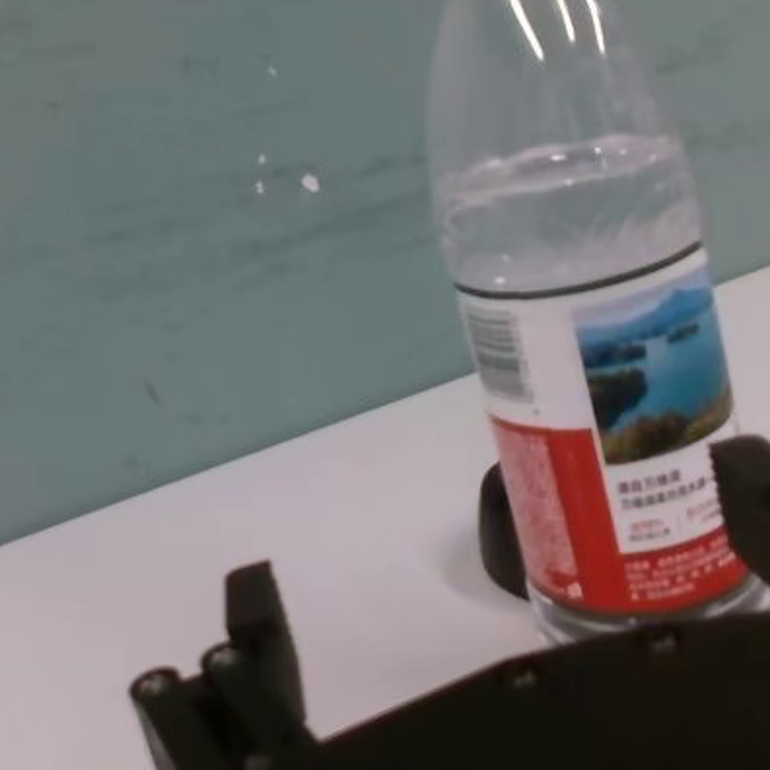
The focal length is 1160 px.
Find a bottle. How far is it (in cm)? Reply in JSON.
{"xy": [562, 191], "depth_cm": 27.7}
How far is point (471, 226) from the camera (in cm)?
29.5
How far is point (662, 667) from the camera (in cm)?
12.9
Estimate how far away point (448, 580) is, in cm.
42.0
